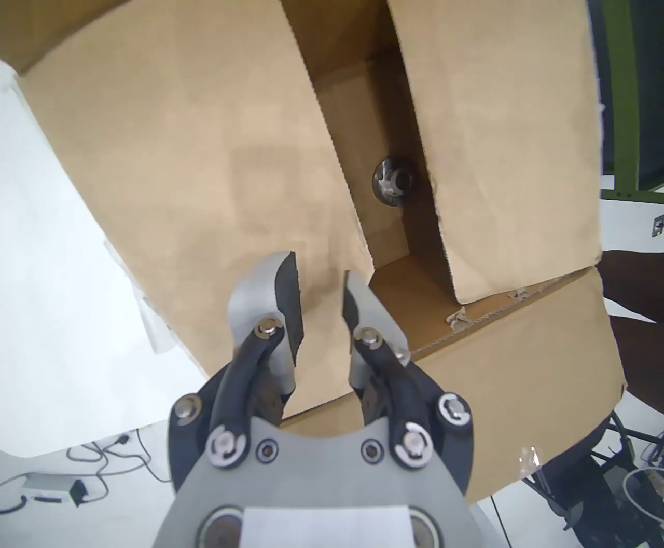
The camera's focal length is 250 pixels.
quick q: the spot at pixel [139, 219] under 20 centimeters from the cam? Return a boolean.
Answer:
True
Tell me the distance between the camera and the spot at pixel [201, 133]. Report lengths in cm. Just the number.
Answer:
10.7
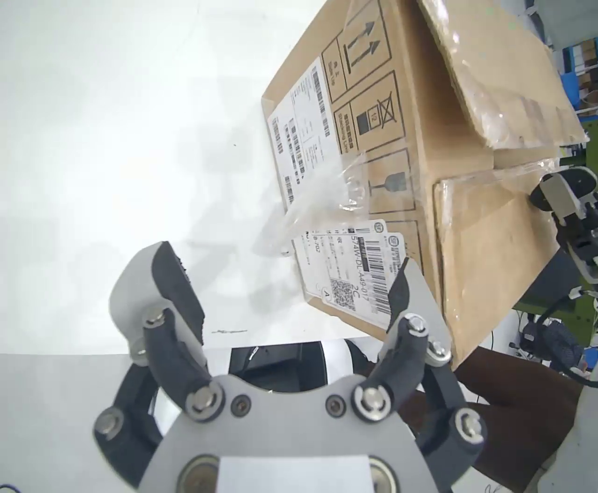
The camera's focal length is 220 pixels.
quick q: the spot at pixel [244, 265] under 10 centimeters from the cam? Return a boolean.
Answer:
False
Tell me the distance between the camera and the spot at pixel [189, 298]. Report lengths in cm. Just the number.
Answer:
9.9
